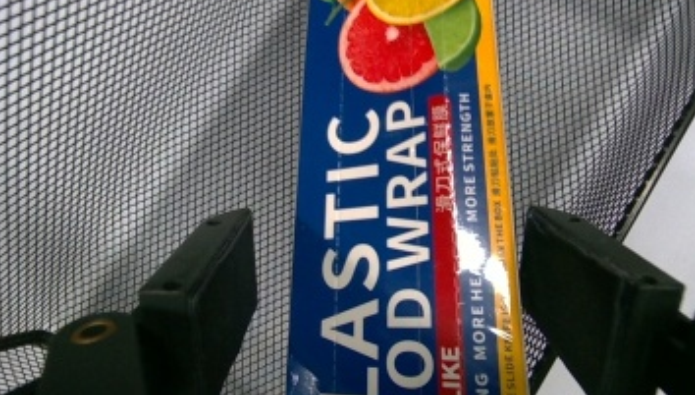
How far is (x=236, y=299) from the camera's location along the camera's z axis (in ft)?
0.284

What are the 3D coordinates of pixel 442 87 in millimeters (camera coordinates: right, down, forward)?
(23, -27, 104)

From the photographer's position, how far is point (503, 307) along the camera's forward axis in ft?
0.285

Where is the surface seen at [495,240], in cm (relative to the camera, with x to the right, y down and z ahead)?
(3.2, 0.9, 9.1)

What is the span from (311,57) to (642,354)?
100 mm

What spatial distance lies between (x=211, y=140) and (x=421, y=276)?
150 mm

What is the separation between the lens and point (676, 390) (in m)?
0.064

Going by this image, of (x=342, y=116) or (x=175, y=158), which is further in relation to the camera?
(x=175, y=158)

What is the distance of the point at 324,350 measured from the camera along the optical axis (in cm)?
9.4

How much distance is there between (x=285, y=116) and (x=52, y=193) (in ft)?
0.404

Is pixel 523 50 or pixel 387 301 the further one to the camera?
pixel 523 50

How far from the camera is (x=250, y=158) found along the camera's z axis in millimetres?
205

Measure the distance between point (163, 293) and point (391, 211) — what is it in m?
0.052

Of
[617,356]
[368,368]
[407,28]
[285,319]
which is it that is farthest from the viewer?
[285,319]

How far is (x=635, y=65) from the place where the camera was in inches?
7.68

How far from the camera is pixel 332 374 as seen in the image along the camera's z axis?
92 millimetres

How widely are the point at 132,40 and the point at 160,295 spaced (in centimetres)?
19.9

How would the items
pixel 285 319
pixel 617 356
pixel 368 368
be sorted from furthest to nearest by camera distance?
pixel 285 319
pixel 368 368
pixel 617 356

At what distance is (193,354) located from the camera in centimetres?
6.8

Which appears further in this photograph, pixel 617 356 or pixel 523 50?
pixel 523 50

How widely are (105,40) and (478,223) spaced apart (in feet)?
0.716

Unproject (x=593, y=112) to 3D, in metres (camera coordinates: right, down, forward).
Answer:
(0.113, -0.039, 0.194)

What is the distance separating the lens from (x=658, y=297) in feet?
0.211
